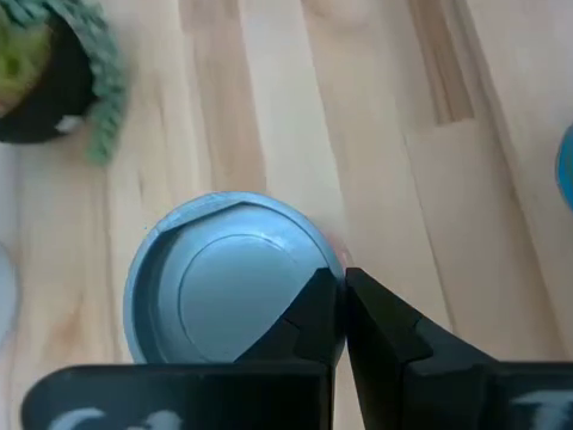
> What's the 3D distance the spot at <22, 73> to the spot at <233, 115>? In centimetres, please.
About 11.9 centimetres, straight-line.
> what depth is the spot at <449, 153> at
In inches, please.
8.8 inches.
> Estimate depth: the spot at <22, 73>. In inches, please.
Depth: 8.7 inches.
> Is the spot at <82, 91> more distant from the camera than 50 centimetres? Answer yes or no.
No
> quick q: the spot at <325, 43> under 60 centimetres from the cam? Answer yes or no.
Yes
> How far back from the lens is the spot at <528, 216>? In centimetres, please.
That's 17.0 centimetres.
